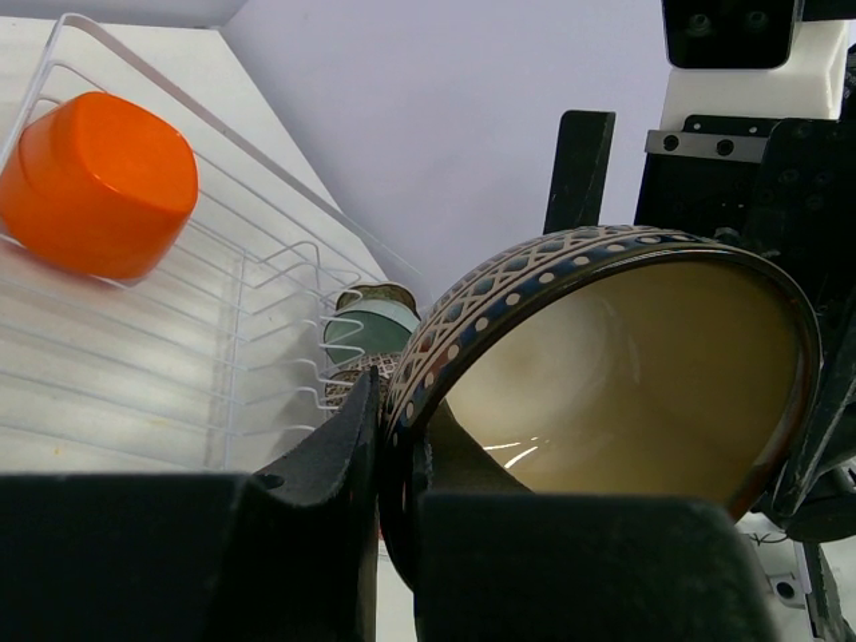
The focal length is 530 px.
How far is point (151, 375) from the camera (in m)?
0.398
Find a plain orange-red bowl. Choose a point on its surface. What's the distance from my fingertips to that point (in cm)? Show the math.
Where the fingertips would meet: pixel (405, 386), depth ≈ 14.9 cm
Plain orange-red bowl: pixel (99, 181), depth ≈ 31.5 cm
Forward = object depth − fingertip depth = 31.5 − 14.9 = 16.6 cm
Right of the fingertips ≈ -19.2 cm
Down from the fingertips ≈ -10.5 cm
Straight-line distance = √(forward² + right² + down²) = √(16.6² + (-19.2)² + (-10.5)²) = 27.5 cm
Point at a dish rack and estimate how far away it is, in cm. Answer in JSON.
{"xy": [194, 367], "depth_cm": 43.5}
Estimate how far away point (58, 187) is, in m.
0.317
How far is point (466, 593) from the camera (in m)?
0.029
